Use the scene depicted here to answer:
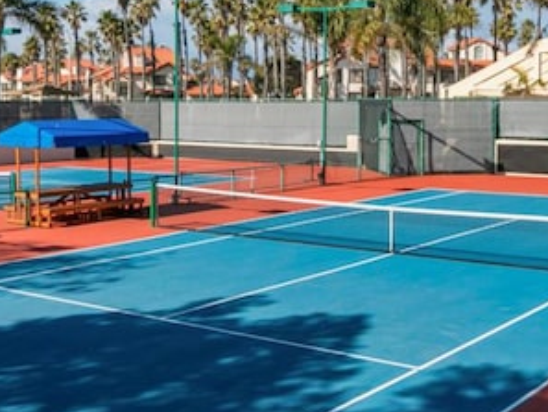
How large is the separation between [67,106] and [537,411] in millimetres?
41989

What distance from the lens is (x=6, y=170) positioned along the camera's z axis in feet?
134

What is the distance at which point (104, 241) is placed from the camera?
2021 cm

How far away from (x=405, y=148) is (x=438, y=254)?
18037 mm

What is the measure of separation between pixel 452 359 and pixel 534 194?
19159mm

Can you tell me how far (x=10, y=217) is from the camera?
23.6m

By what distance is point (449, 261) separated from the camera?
17203mm

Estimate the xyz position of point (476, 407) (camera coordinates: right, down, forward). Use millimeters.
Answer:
(2055, 2030, 9188)

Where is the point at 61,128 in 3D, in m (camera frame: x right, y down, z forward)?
(-5.43, -1.99, 23.11)

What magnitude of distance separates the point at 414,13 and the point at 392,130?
16.3m

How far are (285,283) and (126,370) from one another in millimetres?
5178

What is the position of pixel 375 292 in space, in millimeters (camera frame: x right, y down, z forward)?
(1626, 1382, 14476)

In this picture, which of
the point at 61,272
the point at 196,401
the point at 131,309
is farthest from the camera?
the point at 61,272

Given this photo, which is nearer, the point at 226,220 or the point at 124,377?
the point at 124,377

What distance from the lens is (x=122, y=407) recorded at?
924 centimetres

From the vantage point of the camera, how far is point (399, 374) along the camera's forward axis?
10279 millimetres

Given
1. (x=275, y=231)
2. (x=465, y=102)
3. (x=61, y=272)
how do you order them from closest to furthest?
(x=61, y=272) < (x=275, y=231) < (x=465, y=102)

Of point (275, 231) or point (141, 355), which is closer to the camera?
point (141, 355)

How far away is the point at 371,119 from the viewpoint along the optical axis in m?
36.1

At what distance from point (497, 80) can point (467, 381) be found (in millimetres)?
61833

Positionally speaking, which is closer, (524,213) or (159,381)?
(159,381)

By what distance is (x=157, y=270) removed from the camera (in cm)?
1665

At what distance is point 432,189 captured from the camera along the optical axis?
30.7m
